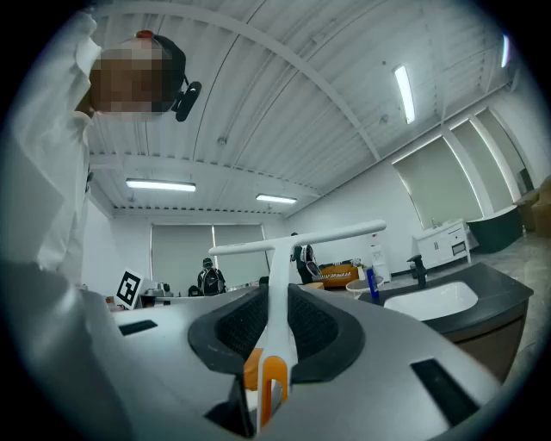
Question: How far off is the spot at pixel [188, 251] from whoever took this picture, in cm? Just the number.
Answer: 327.6

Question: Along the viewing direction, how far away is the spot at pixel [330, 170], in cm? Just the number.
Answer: 306.4

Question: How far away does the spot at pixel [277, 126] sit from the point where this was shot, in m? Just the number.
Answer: 1.682

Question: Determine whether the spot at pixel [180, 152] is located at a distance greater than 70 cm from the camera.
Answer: yes

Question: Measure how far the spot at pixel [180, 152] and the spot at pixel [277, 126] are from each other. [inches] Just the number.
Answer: 62.4

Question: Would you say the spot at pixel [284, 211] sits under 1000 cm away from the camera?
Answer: yes

